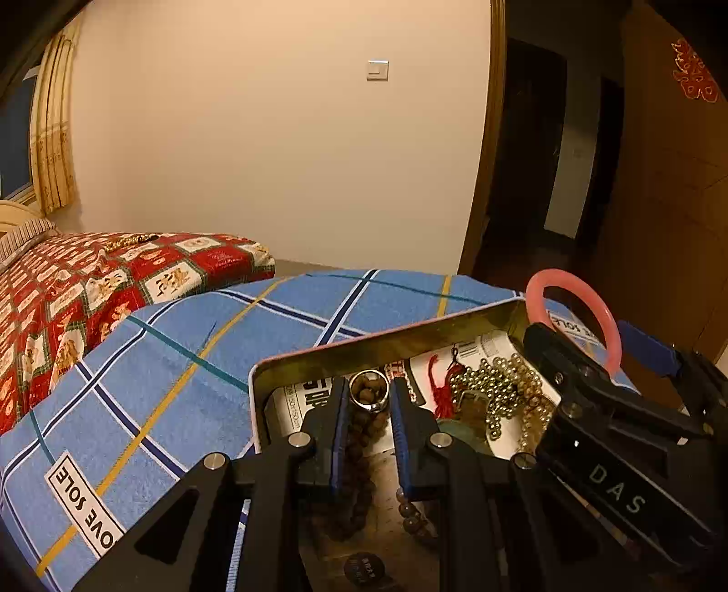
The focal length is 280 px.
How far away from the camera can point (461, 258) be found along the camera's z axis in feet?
4.019

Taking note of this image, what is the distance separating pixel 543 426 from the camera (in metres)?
0.136

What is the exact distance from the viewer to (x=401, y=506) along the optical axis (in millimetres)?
119

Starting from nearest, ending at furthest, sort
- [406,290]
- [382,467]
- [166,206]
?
1. [382,467]
2. [406,290]
3. [166,206]

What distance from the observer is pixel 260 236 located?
1.372m

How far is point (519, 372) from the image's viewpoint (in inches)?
6.40

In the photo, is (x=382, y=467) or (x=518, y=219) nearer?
(x=382, y=467)

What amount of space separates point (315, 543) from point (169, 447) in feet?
0.355

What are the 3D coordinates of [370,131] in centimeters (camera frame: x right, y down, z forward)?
(1.5, -74.7, 97.3)

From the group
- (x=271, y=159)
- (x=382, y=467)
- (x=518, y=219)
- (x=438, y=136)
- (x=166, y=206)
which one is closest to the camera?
(x=382, y=467)

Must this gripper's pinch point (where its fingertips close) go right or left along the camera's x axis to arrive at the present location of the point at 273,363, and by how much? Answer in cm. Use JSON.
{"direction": "left", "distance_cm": 5.0}

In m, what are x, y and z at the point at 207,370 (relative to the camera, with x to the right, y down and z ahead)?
(-0.118, 0.041, 0.181)

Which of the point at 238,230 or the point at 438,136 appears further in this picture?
the point at 238,230

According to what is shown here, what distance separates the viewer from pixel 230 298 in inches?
9.60

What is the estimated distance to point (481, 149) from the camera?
36.06 inches

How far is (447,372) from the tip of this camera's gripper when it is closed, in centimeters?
7.7

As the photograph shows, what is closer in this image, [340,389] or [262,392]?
[340,389]

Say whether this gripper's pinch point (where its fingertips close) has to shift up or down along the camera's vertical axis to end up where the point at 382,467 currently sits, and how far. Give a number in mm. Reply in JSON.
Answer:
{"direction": "down", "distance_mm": 50}

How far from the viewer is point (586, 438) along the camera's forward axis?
0.171 ft

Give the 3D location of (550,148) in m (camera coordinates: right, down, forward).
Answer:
(1.780, -1.612, 1.928)

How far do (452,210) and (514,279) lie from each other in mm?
890

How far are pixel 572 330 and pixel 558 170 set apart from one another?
9.402 ft

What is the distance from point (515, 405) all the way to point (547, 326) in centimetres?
7.0

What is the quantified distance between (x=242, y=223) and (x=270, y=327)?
1.365 meters

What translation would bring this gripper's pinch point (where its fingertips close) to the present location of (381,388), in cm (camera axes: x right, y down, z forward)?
(0.8, 0.6, 2.0)

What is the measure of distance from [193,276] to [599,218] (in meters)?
3.417

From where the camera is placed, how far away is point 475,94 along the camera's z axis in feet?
2.566
